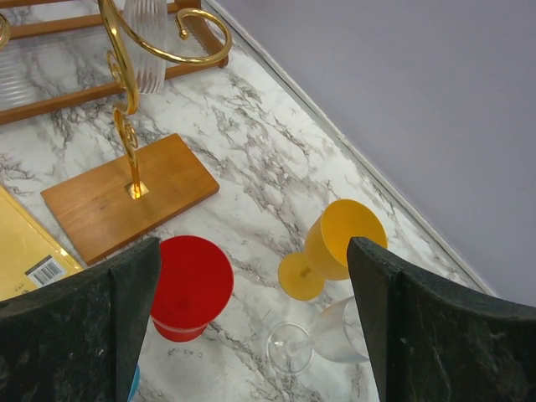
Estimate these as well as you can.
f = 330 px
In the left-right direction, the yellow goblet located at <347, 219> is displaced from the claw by 10 centimetres to the right.
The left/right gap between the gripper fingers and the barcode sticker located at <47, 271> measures 26 centimetres to the left.
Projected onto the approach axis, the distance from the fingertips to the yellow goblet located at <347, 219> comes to 15 centimetres.
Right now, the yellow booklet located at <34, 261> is 38 centimetres from the gripper tips.
